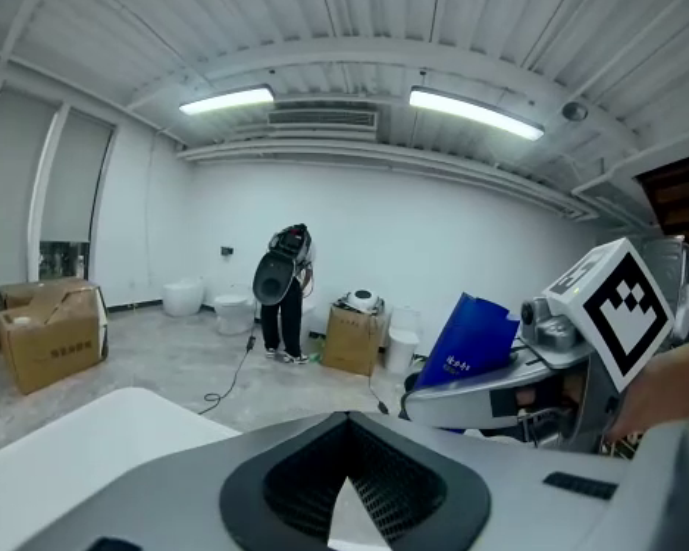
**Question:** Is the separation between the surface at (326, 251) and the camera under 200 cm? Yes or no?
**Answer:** no

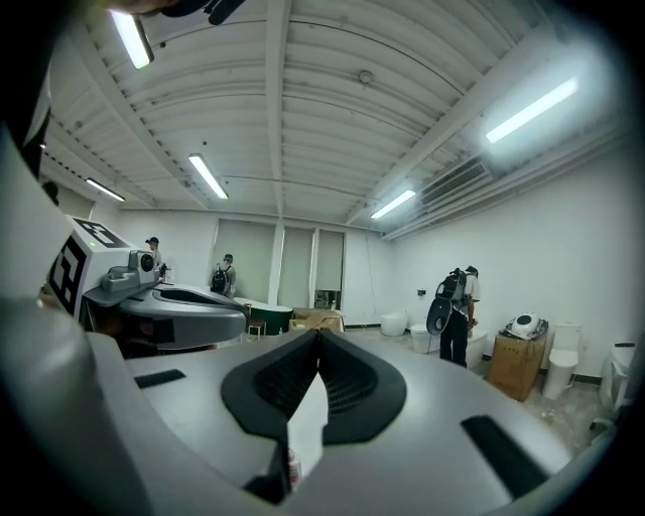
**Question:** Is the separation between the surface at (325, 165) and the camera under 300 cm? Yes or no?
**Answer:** yes

